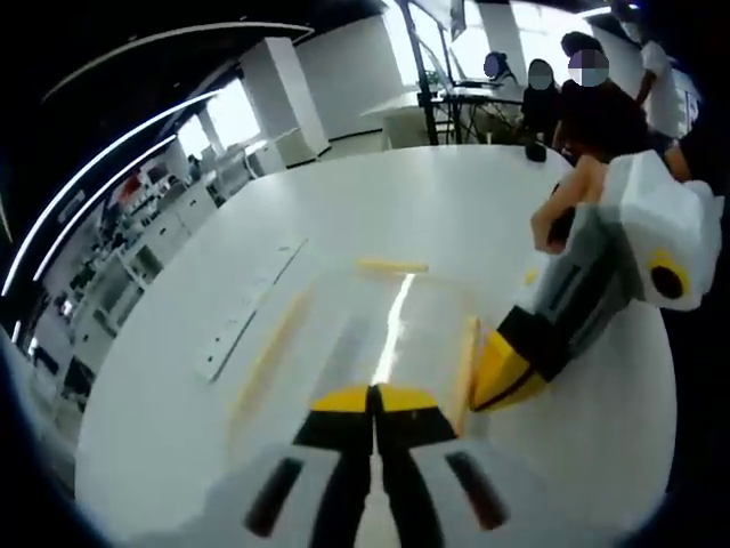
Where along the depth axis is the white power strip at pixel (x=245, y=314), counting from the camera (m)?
0.320 metres
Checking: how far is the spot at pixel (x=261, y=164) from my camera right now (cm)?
238.2 centimetres
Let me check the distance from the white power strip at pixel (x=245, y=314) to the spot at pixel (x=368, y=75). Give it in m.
4.768 metres
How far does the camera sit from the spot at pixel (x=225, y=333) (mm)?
301 millimetres
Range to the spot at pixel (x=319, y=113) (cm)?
407.9 centimetres
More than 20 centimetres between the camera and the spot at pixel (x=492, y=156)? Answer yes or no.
yes
